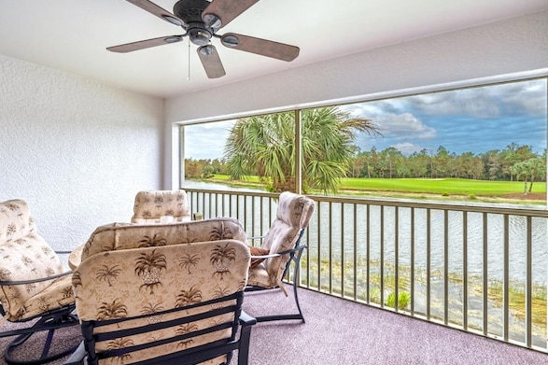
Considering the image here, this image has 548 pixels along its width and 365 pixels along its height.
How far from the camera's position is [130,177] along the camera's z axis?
12.7 ft

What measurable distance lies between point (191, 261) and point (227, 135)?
3.03 meters

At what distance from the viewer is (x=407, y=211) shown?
8.75 ft

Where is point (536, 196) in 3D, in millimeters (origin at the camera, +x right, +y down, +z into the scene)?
(1921, 104, 2141)

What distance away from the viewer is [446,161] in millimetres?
2458

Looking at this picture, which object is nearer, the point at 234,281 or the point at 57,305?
the point at 234,281

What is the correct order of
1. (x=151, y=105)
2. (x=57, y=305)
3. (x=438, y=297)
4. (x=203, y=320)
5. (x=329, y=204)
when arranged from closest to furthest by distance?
(x=203, y=320) → (x=57, y=305) → (x=438, y=297) → (x=329, y=204) → (x=151, y=105)

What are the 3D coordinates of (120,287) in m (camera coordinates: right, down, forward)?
(-0.55, 0.38, 1.02)

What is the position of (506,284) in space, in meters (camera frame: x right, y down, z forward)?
(1.79, 0.79, 2.24)

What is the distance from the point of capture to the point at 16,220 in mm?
2015

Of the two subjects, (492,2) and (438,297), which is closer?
(492,2)

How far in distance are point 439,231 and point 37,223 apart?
3931 millimetres

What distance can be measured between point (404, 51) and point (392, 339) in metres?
2.33

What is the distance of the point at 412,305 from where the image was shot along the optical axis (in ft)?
8.42

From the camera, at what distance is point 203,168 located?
4.21m

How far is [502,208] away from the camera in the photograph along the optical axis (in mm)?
2207

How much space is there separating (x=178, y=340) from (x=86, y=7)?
2.18 m

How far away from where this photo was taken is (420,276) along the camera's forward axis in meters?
2.60

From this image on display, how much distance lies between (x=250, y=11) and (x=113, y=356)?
6.94 ft

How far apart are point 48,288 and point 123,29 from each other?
1962 mm

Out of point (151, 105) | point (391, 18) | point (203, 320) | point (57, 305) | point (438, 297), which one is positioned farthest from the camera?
point (151, 105)

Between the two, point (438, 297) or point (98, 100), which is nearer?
point (438, 297)

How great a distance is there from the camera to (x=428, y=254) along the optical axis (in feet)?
8.33
